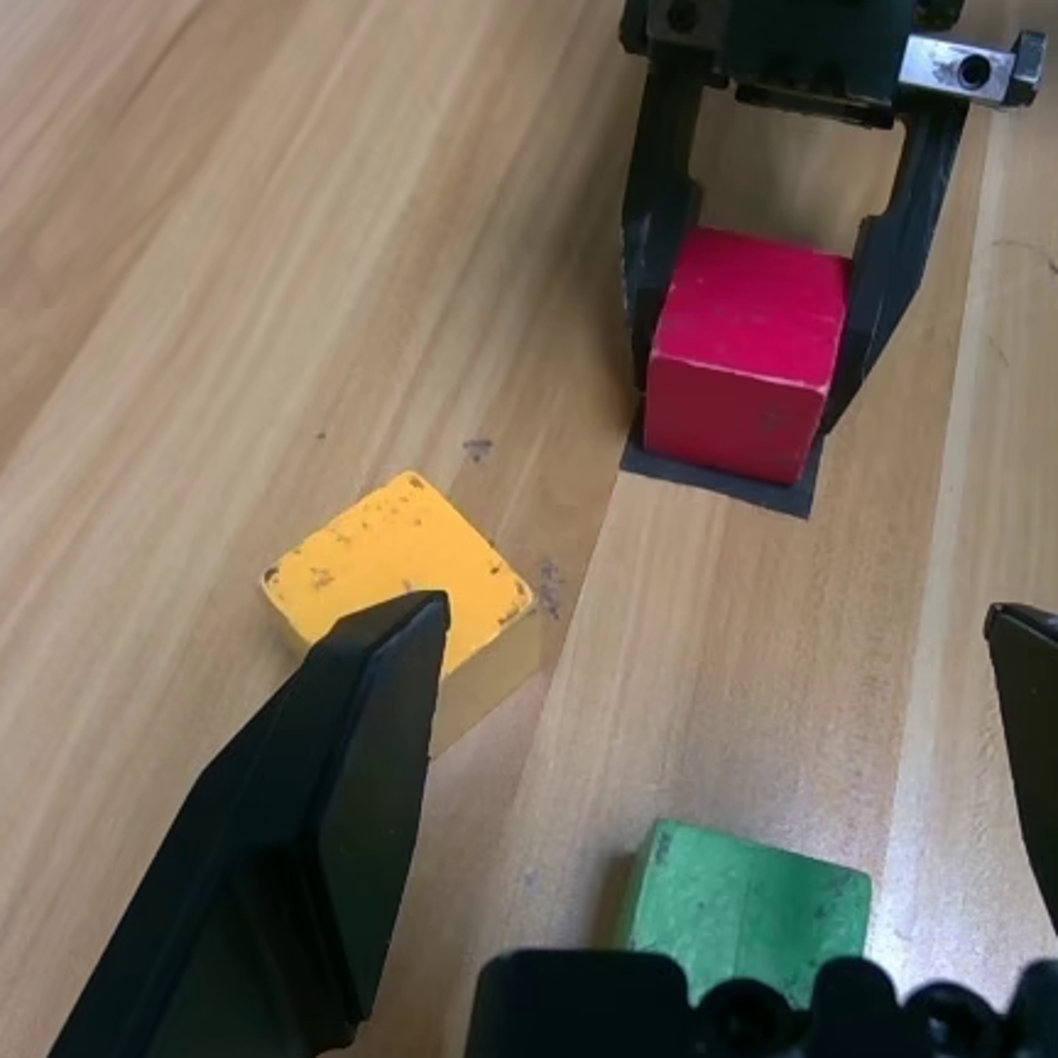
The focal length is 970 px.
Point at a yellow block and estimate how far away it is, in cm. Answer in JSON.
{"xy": [402, 540], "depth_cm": 18.4}
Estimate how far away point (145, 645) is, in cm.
20.9
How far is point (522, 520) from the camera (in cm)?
23.1
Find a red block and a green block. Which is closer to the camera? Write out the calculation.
Red block: at (740, 368), depth ≈ 20.8 cm
Green block: at (735, 907), depth ≈ 16.0 cm
Depths: 16.0 < 20.8
Closer to the camera: green block
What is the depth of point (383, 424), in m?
0.238
